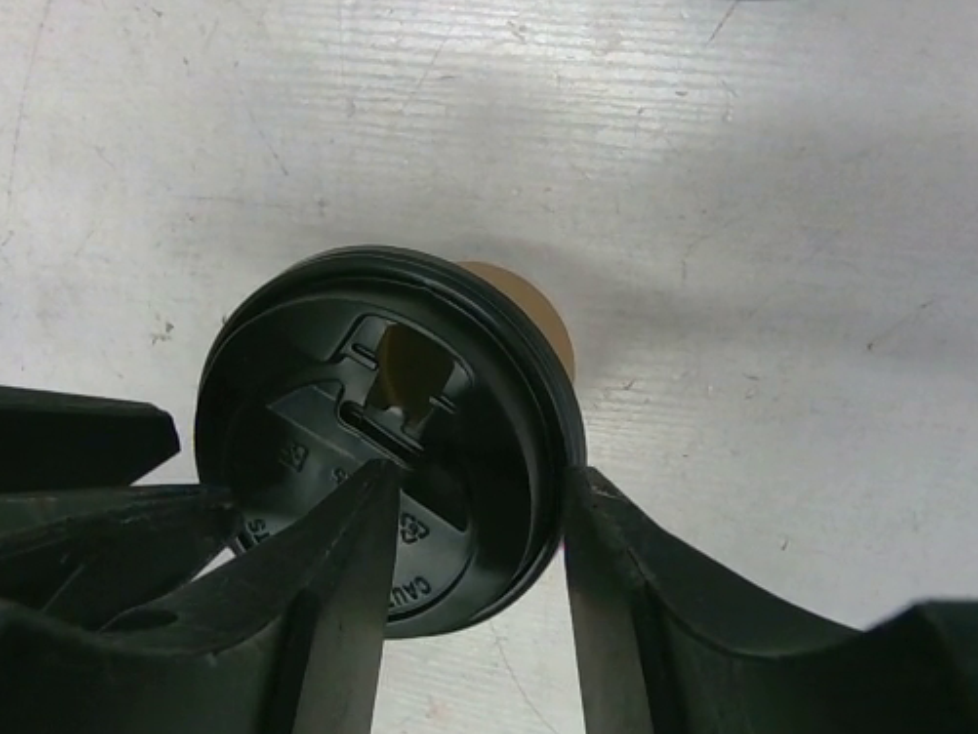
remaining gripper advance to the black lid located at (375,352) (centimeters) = 2.0
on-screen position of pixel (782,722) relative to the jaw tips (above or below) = below
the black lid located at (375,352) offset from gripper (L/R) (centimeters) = left: 2.0
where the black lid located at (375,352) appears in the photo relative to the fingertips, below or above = above
